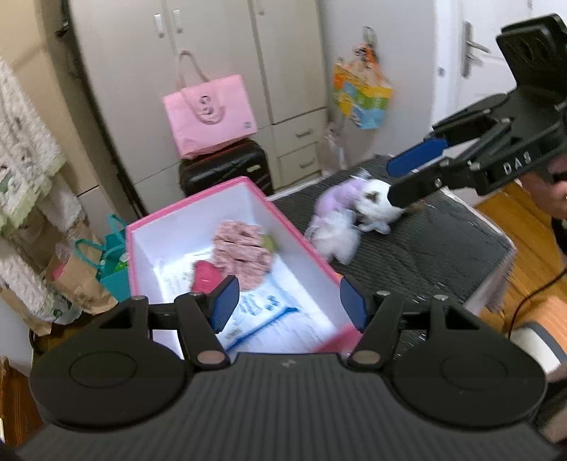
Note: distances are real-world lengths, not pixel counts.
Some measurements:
**Distance from point column 362, row 24 to point column 384, row 92? Tell me briefly.**
They're about 324 millimetres apart.

**what is distance between point column 195, row 172 and point column 359, row 223
Tell me briefly.**
Best guess: 698 millimetres.

**Tell me the distance between the camera and point column 362, row 24. Tell me briefly.**
Maybe 830 millimetres.

**Let me check the distance from point column 401, row 345 to point column 139, row 290. Tell me briefly.**
Straight line: 327 millimetres.

**Distance from camera: which is greater, point column 195, row 172 or point column 421, row 270? Tell me briefly.**
My answer is point column 195, row 172.

**How much further from the lens than point column 401, row 345 is point column 359, row 223? Tell me briefly.**
Approximately 163 millimetres.

